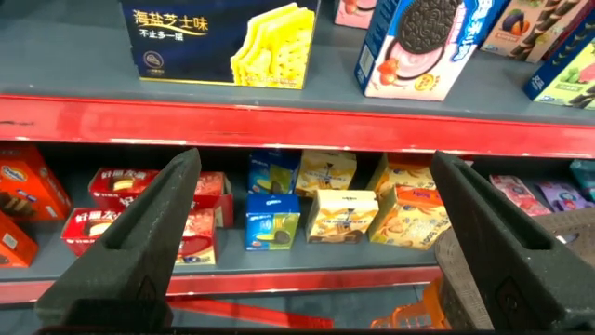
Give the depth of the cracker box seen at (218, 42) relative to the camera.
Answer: That's 24.6 centimetres.
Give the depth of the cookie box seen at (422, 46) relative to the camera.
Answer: That's 26.8 centimetres.
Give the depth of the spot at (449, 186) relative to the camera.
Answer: That's 10.9 centimetres.
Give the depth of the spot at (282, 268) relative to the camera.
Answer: That's 57.3 centimetres.
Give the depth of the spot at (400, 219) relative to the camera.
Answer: That's 59.0 centimetres.
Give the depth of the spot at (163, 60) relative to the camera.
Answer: That's 25.2 centimetres.
